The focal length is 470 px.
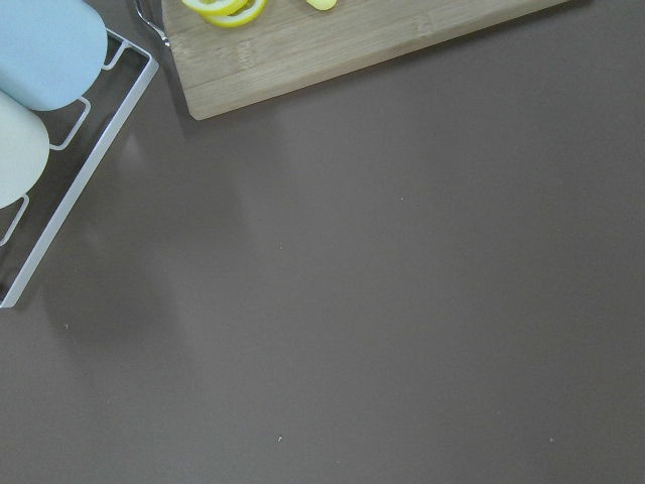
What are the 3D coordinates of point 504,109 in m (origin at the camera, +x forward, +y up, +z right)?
(0.358, 0.103, 0.139)

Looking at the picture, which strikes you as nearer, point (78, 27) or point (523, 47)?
point (78, 27)

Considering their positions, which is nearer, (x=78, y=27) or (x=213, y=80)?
(x=78, y=27)

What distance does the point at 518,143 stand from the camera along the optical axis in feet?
1.166

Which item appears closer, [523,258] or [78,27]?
[78,27]

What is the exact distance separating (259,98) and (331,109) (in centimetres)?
5.6

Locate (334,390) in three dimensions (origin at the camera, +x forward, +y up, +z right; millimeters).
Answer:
(351, -110, 9)

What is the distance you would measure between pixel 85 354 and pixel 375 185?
26.1cm

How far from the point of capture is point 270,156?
14.38 inches

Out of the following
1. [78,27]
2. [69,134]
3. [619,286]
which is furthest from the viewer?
[69,134]

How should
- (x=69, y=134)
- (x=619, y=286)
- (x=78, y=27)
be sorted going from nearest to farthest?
(x=78, y=27) < (x=619, y=286) < (x=69, y=134)

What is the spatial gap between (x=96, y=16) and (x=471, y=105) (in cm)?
26.6

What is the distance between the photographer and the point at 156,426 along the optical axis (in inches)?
14.04

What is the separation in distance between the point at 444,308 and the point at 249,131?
0.665 ft

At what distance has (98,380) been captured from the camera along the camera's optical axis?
36.1 centimetres

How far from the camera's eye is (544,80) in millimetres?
358

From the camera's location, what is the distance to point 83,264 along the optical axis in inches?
14.48

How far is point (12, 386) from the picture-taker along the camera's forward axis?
0.365 metres

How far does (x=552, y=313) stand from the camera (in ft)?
1.137

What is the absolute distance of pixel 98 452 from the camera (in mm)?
358

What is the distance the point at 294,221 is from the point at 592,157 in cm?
23.0

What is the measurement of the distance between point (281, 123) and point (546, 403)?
29.0cm

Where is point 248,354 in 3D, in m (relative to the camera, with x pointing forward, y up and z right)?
(0.356, -0.084, -0.056)
